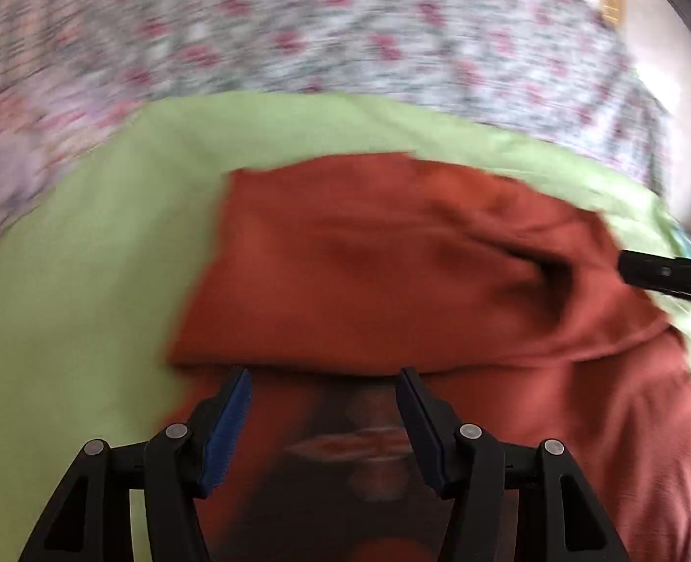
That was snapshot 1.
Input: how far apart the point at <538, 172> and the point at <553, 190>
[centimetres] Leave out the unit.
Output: 4.1
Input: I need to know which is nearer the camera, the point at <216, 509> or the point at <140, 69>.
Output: point at <216, 509>
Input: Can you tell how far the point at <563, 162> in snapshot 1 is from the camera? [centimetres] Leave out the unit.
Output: 44.2
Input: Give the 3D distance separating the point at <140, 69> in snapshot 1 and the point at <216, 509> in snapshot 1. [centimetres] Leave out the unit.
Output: 63.8
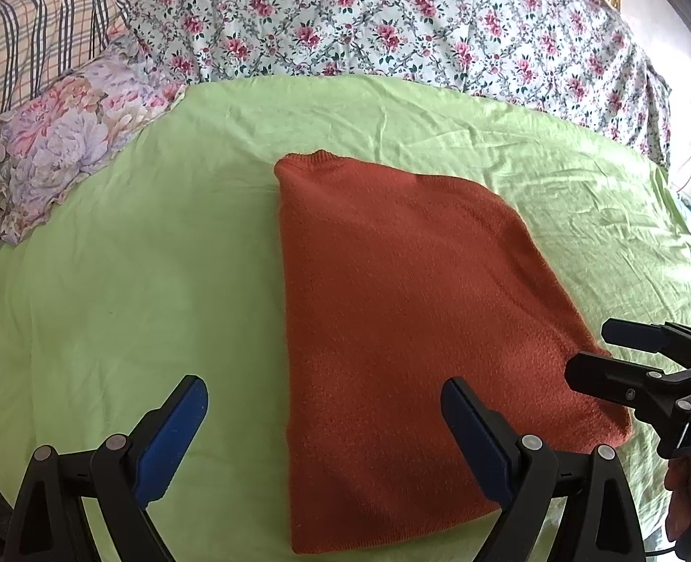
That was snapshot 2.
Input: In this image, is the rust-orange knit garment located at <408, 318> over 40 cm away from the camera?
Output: no
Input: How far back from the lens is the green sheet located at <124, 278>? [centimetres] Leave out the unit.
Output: 24.4
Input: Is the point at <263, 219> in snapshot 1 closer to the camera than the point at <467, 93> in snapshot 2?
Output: yes
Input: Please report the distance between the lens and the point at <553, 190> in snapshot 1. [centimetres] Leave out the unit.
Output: 38.4
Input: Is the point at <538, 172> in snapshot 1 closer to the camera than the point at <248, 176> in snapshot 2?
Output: no
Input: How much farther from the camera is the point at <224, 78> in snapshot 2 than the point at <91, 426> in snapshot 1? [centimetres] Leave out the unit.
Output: 38.2
